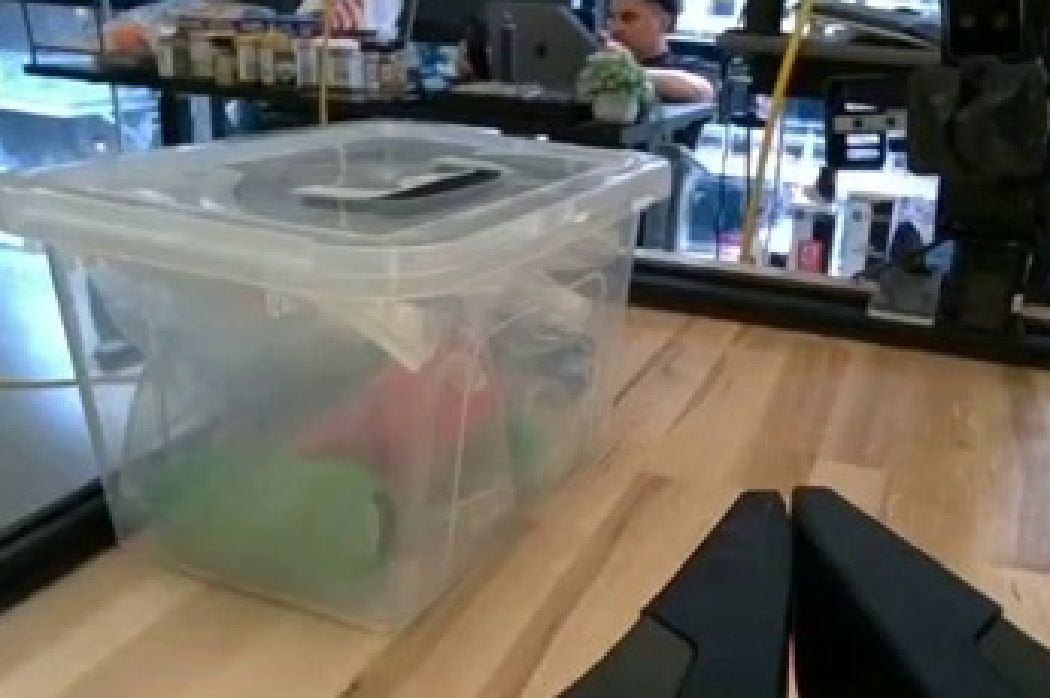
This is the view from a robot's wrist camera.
- camera-to-box distance: 330 mm.
- the box real width: 259 mm.
